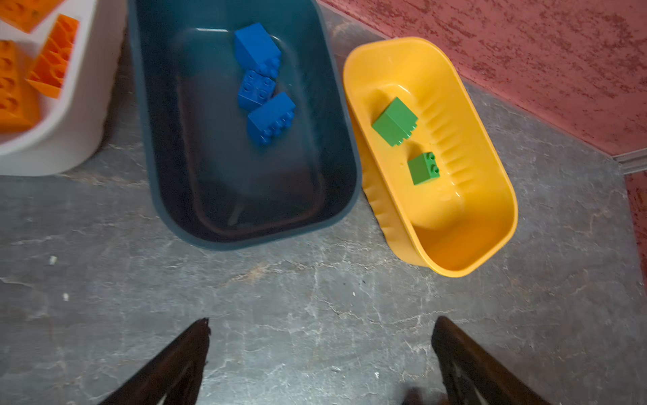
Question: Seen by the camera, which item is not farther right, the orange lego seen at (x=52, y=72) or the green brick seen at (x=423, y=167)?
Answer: the orange lego

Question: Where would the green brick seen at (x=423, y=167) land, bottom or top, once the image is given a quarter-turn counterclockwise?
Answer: top

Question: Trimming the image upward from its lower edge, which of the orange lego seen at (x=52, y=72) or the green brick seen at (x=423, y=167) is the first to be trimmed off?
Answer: the green brick

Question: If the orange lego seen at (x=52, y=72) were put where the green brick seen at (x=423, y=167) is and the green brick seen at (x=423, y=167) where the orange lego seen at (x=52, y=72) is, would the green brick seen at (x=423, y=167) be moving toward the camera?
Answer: yes

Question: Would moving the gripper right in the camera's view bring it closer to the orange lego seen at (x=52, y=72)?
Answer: no

